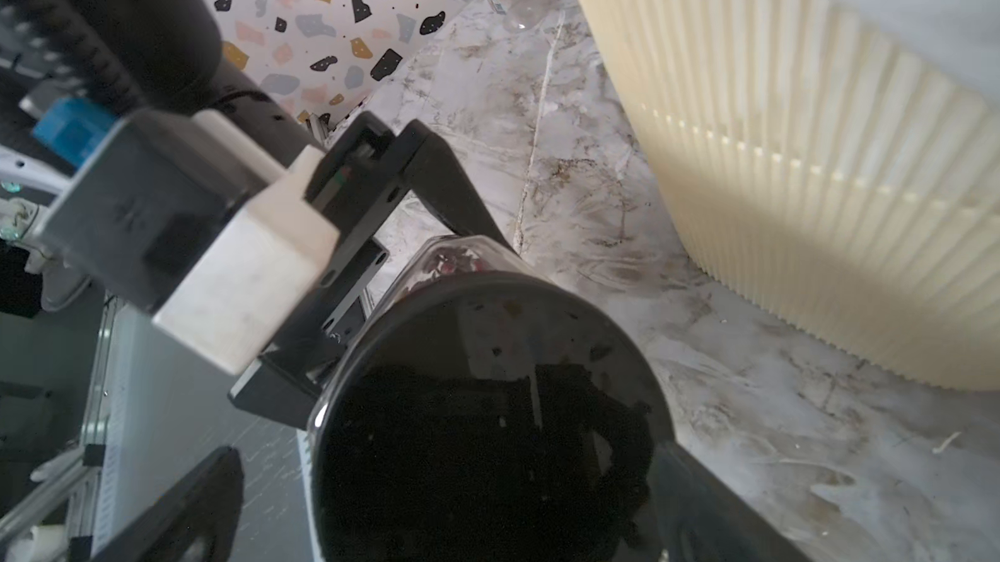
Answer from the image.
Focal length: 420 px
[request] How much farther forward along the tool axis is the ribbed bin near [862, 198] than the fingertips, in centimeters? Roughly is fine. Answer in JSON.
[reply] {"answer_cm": 6}
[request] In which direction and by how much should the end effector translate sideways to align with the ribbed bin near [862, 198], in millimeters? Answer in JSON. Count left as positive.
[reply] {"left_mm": -124}
